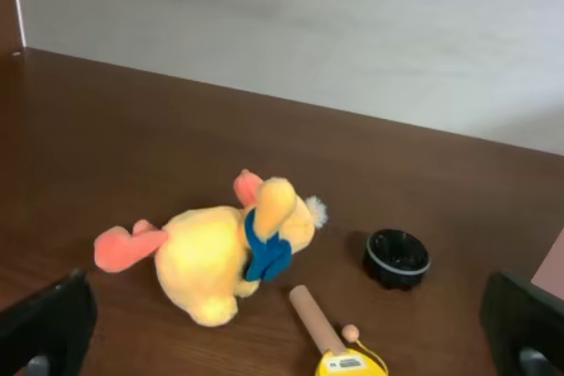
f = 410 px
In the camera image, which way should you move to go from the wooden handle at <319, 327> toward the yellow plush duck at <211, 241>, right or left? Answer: left
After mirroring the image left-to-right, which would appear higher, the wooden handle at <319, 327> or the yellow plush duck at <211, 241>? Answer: the yellow plush duck
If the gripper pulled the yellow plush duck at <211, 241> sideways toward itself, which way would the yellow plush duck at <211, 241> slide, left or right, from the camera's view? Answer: right
